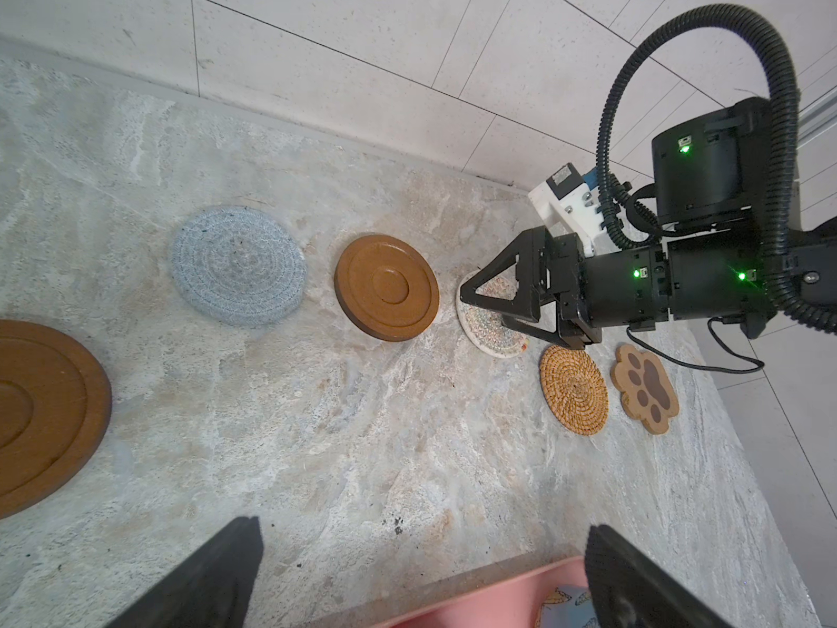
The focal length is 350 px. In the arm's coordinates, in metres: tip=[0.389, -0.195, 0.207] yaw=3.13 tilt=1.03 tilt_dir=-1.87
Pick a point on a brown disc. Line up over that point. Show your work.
Brown disc: at (21, 383)
Where the gripper would land: (297, 540)
Gap right in the picture ≈ -0.176 m
Gap up in the picture ≈ 0.080 m
Picture right, in the arm's axes = (cos(yaw), sin(yaw)) = (cos(3.13), sin(3.13)) = (-1.000, 0.012)
Picture up, in the arm's axes = (-sin(yaw), cos(yaw)) = (-0.012, -1.000)
Move = gap right × picture right + gap up × picture up = -0.176 × (-1.000, 0.012) + 0.080 × (-0.012, -1.000) = (0.175, -0.082) m
New position = tip + move = (0.389, -0.195) + (0.175, -0.082) = (0.564, -0.277) m
Length of the move = √(0.175² + (-0.082)²) = 0.193 m
Already lined up (within 0.02 m)? 0.193 ≥ 0.02, so no
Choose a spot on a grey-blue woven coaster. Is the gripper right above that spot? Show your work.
Grey-blue woven coaster: at (239, 271)
Where the gripper would land: (297, 540)
Gap right in the picture ≈ -0.079 m
Gap up in the picture ≈ 0.186 m
Picture right, in the arm's axes = (cos(yaw), sin(yaw)) = (cos(3.13), sin(3.13)) = (-1.000, 0.012)
Picture up, in the arm's axes = (-sin(yaw), cos(yaw)) = (-0.012, -1.000)
Move = gap right × picture right + gap up × picture up = -0.079 × (-1.000, 0.012) + 0.186 × (-0.012, -1.000) = (0.077, -0.187) m
New position = tip + move = (0.389, -0.195) + (0.077, -0.187) = (0.466, -0.382) m
Length of the move = √(0.077² + (-0.187)²) = 0.202 m
Lined up (within 0.02 m)? 0.202 ≥ 0.02, so no
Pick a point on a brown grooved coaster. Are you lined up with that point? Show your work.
Brown grooved coaster: at (573, 383)
Where the gripper would land: (297, 540)
Gap right in the picture ≈ 0.298 m
Gap up in the picture ≈ 0.153 m
Picture right, in the arm's axes = (cos(yaw), sin(yaw)) = (cos(3.13), sin(3.13)) = (-1.000, 0.012)
Picture up, in the arm's axes = (-sin(yaw), cos(yaw)) = (-0.012, -1.000)
Move = gap right × picture right + gap up × picture up = 0.298 × (-1.000, 0.012) + 0.153 × (-0.012, -1.000) = (-0.300, -0.149) m
New position = tip + move = (0.389, -0.195) + (-0.300, -0.149) = (0.089, -0.344) m
Length of the move = √((-0.300)² + (-0.149)²) = 0.335 m
Lined up (within 0.02 m)? 0.335 ≥ 0.02, so no
